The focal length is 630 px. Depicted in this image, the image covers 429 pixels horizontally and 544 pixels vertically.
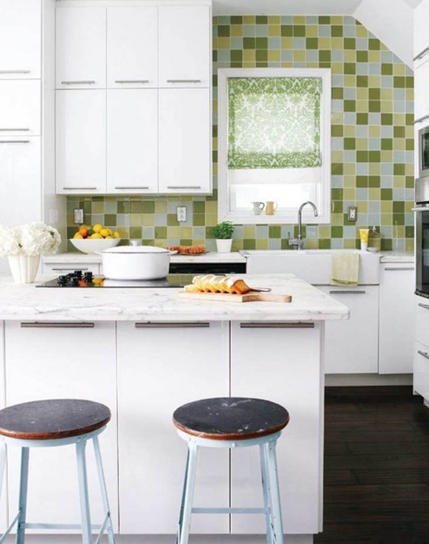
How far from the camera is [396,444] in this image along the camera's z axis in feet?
10.7

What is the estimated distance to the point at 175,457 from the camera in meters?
2.14

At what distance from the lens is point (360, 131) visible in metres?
4.95

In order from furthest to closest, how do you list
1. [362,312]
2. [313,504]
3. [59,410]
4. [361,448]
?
[362,312], [361,448], [313,504], [59,410]

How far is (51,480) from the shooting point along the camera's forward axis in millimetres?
2144

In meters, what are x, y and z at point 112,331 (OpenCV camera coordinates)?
(-0.34, 0.20, 2.12)

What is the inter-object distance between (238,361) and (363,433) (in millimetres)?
1622

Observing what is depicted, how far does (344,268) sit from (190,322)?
2.36m

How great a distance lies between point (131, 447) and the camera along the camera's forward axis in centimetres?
215

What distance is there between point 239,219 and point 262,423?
3.41 metres

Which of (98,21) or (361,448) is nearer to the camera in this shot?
(361,448)

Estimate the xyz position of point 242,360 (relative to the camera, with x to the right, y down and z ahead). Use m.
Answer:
(0.10, 0.30, 2.12)

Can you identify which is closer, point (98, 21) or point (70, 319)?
point (70, 319)

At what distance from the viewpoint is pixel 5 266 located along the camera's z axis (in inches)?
174

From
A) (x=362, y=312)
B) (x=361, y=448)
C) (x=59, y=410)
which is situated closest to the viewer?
(x=59, y=410)

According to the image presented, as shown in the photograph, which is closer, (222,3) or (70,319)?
(70,319)

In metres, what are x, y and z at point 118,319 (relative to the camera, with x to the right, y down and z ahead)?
(-0.29, 0.15, 1.94)

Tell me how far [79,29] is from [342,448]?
11.0ft

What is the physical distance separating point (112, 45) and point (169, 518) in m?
3.44

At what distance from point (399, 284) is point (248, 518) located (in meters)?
2.58

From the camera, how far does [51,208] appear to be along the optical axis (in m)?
4.56

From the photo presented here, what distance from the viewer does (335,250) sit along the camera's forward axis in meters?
4.81

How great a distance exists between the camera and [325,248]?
197 inches
